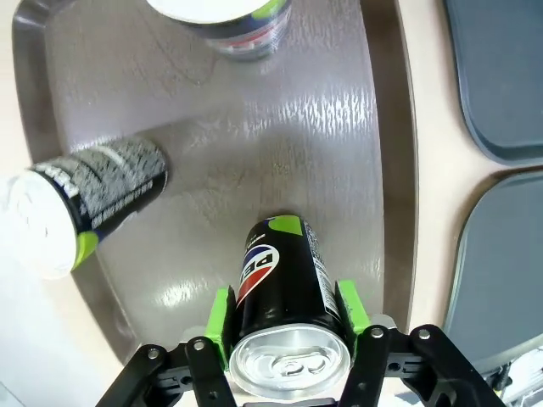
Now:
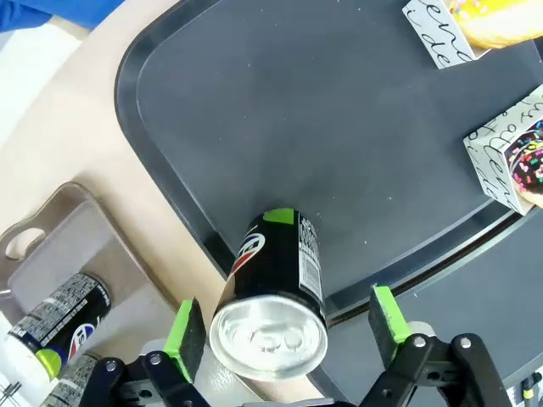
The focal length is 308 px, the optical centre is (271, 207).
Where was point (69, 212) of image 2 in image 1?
out of view
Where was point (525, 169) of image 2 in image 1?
out of view
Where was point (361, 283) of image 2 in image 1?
[531, 148]
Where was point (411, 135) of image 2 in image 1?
out of view
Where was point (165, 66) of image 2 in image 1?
out of view
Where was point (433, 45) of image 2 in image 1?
out of view
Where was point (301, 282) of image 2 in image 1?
moved
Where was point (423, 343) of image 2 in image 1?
on the gripper
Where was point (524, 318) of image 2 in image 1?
out of view
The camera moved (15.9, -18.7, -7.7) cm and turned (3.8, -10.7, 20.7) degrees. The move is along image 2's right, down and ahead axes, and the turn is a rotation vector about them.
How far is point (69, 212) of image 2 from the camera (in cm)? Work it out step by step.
Match in image 1: out of view, so can't triangulate
Depth by eye: about 24.2 cm
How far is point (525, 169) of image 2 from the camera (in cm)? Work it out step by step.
Match in image 1: out of view, so can't triangulate
Depth by eye: about 14.4 cm
